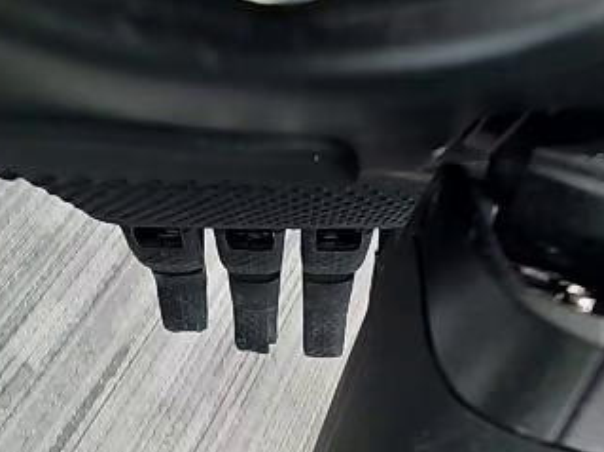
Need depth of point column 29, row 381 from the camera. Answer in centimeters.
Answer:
55.7
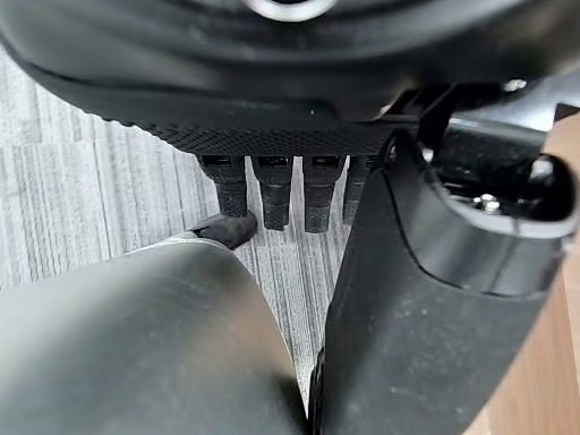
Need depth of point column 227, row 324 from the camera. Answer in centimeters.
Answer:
8.6
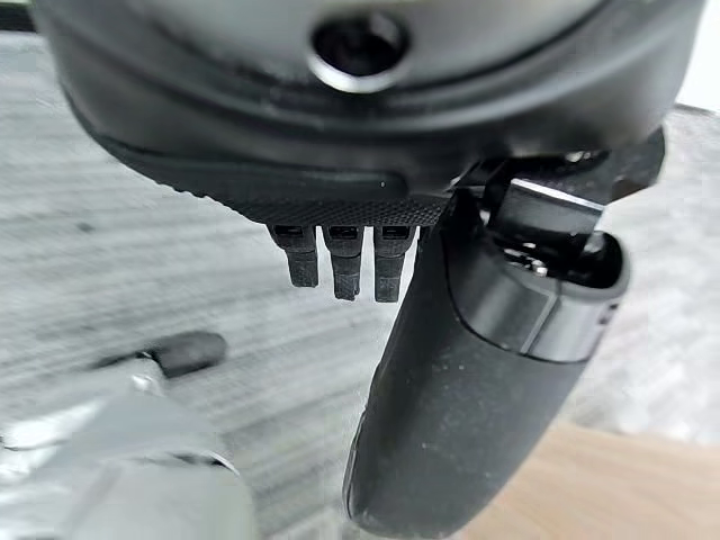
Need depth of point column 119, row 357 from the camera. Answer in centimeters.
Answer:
50.7
